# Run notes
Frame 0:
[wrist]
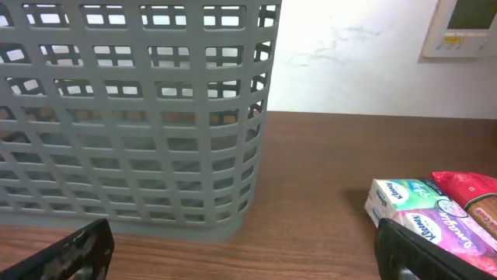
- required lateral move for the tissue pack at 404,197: right
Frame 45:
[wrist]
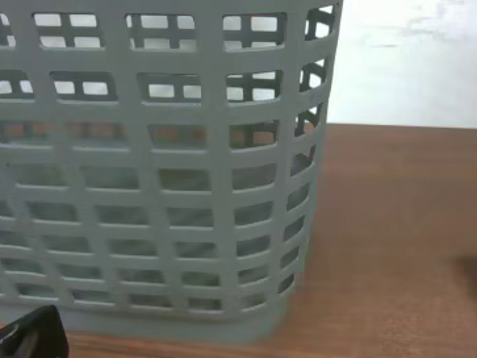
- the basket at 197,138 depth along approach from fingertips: 11cm
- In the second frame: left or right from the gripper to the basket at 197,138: left
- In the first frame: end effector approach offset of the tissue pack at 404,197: 15cm
